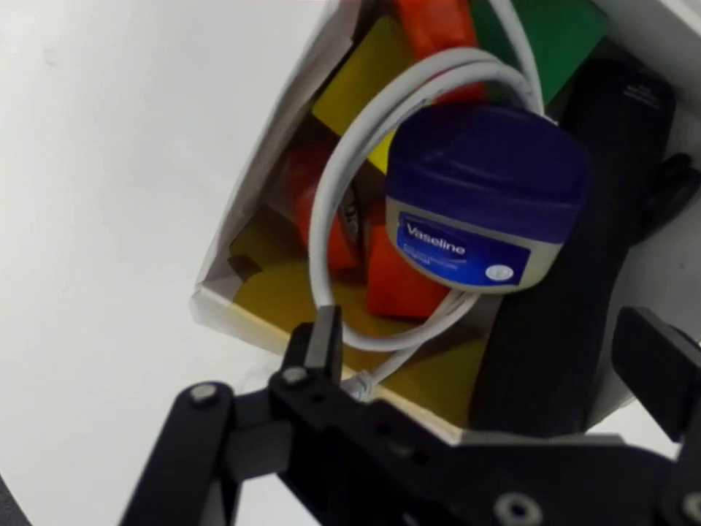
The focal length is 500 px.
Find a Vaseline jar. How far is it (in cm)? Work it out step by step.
Location: (487, 198)
Opposite edges: (385, 184), (580, 213)
Size in the image = sqrt((580 - 385)^2 + (213 - 184)^2) = 197 px
Actual size ≈ 6.7 cm
Depth = focal length * actual size / size in the image = 500 * 6.7 / 197 = 17.0 cm
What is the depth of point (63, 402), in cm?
36.8
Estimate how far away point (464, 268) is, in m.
0.187
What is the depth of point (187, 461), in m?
0.087
